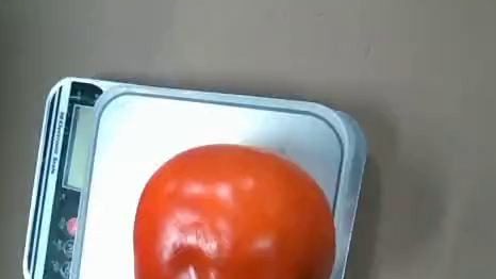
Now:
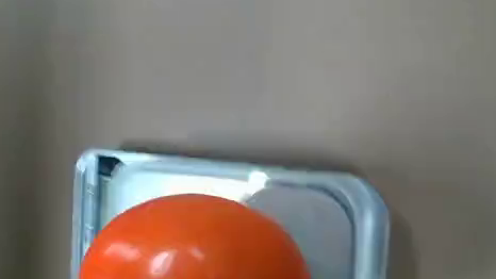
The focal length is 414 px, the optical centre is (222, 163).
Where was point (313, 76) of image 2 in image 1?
[302, 23]
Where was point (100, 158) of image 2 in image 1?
[74, 84]
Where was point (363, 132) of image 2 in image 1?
[344, 77]
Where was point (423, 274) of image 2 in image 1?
[385, 203]
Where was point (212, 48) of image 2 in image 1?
out of view
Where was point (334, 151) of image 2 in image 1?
[316, 93]
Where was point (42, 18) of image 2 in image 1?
out of view
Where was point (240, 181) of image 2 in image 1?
[234, 107]
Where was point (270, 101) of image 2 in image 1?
[259, 43]
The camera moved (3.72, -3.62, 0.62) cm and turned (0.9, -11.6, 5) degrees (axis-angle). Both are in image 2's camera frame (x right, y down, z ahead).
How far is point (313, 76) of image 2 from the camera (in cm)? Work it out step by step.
In image 1: (302, 23)
Lens distortion: small
Corrected for the turn = (302, 23) rotated by (-0.9, 11.6, -5) degrees = (380, 12)
Disparity in x = 380 - 313 = 67 px
Pixels from centre = 380 - 222 = 158 px
Depth = (focal length * move right - pixels from centre * move ahead) / disparity = (414 * 3.72 - 158 * 0.62) / 67 = (1540.08 - 97.96) / 67 = 1442.12 / 67 = 21.5 cm
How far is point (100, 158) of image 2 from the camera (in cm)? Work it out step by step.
In image 1: (74, 84)
Lens distortion: small
Corrected for the turn = (74, 84) rotated by (-0.9, 11.6, -5) degrees = (158, 103)
Disparity in x = 158 - 100 = 58 px
Pixels from centre = 158 - 222 = -64 px
Depth = (focal length * move right - pixels from centre * move ahead) / disparity = (414 * 3.72 - (-64) * 0.62) / 58 = (1540.08 - (-39.68)) / 58 = 1579.76 / 58 = 27.2 cm
